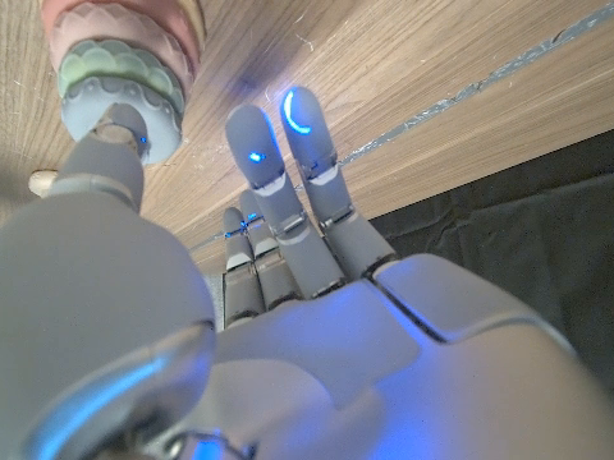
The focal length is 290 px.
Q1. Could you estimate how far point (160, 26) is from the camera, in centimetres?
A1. ~15cm

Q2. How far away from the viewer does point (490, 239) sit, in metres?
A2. ~0.50m

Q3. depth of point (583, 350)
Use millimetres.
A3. ~408mm

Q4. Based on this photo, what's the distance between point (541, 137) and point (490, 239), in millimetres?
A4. ~152mm

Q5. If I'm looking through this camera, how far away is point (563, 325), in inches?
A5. ~17in

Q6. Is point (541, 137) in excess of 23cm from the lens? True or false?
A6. true

